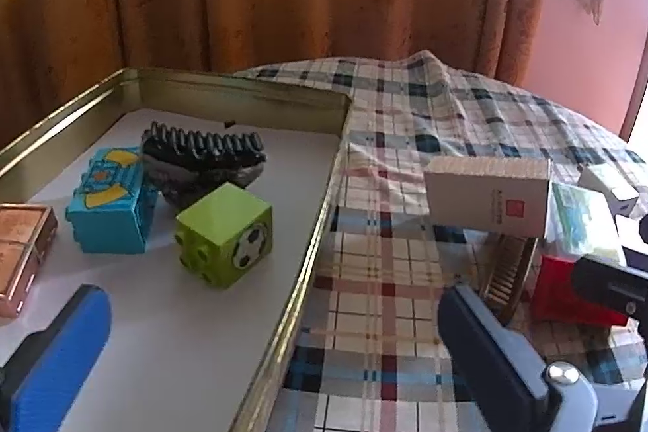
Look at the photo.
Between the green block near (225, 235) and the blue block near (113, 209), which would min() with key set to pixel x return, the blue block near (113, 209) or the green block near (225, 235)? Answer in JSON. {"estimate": "the blue block"}
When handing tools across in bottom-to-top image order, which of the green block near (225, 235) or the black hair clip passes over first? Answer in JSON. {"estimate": "the green block"}
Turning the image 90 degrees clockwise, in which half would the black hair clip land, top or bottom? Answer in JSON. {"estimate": "top"}
